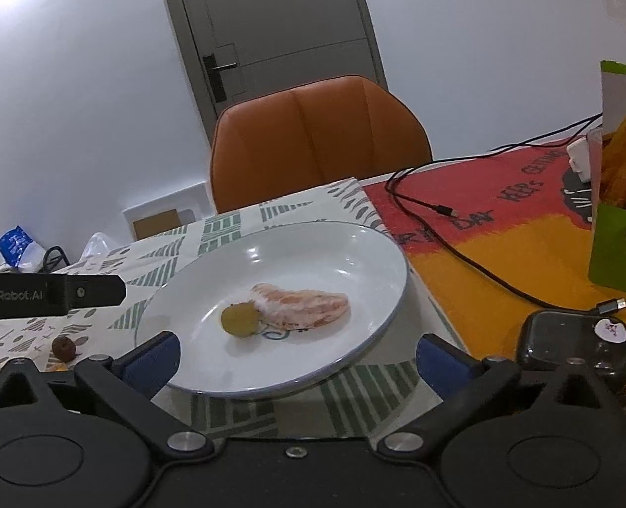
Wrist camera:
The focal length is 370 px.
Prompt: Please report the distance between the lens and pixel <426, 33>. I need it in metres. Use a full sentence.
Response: The estimated depth of pixel <426, 33> from the camera is 1.079 metres.

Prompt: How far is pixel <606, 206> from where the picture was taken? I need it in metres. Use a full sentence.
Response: The camera is separated from pixel <606, 206> by 0.195 metres.

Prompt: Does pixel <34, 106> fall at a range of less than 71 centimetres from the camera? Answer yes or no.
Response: No.

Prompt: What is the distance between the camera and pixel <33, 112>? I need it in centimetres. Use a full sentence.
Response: Pixel <33, 112> lies at roughly 139.8 centimetres from the camera.

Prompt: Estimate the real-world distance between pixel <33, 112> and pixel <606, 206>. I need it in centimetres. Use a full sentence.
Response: As the crow flies, pixel <33, 112> to pixel <606, 206> is 214.2 centimetres.

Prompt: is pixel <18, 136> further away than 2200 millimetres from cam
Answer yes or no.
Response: No.

